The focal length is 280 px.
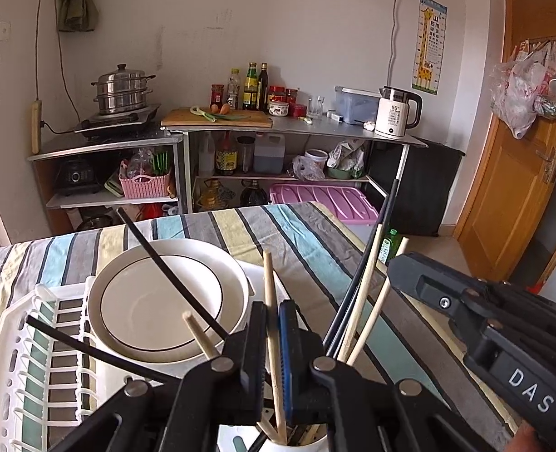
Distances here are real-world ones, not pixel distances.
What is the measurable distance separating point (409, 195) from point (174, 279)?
1.78m

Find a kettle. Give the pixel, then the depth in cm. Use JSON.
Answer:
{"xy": [398, 110], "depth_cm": 109.0}

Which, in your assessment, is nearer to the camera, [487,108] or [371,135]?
[371,135]

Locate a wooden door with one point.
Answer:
[509,174]

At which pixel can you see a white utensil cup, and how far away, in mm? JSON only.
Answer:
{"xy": [298, 451], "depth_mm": 147}

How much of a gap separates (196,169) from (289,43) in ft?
2.72

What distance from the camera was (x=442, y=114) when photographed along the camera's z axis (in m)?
1.60

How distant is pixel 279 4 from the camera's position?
1.12 meters

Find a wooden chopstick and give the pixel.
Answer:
(270, 287)

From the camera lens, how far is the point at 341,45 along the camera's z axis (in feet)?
4.22

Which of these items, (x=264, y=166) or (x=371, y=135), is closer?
(x=371, y=135)

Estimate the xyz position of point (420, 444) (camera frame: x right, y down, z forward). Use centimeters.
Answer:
(3.3, 4.9, 4.3)

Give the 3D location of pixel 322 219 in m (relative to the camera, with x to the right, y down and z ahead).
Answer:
(0.082, -0.012, 0.518)

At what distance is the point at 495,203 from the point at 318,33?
1.45 m

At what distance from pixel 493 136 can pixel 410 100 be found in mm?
906

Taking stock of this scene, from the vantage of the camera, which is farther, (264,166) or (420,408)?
(264,166)

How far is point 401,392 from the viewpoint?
0.204 ft

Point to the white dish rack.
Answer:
(2, 378)

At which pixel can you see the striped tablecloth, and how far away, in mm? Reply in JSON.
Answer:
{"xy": [311, 238], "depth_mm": 463}

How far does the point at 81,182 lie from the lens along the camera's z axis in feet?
3.46

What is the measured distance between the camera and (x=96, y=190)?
108.4 cm

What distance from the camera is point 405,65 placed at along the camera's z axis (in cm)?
139.0

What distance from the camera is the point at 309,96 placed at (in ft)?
4.64
